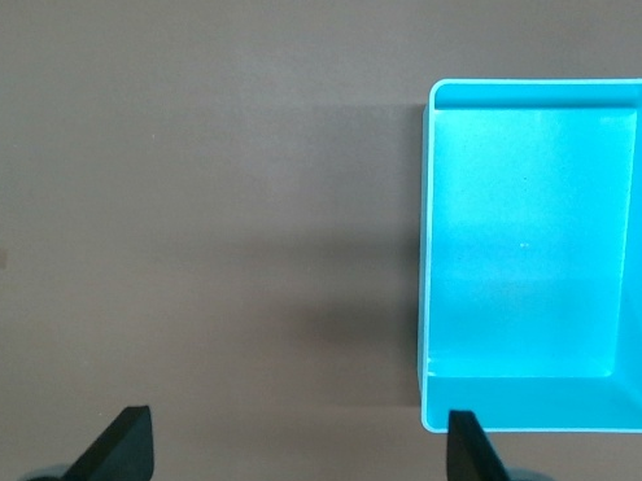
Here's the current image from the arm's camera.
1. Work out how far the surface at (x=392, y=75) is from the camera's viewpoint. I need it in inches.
approximately 20.3 in
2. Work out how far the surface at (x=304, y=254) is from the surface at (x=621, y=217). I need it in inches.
approximately 13.6 in
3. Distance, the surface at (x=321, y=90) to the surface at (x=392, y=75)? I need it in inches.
approximately 3.0 in
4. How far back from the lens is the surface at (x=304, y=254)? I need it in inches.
approximately 21.7 in
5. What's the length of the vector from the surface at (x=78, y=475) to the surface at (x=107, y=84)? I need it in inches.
approximately 19.7 in
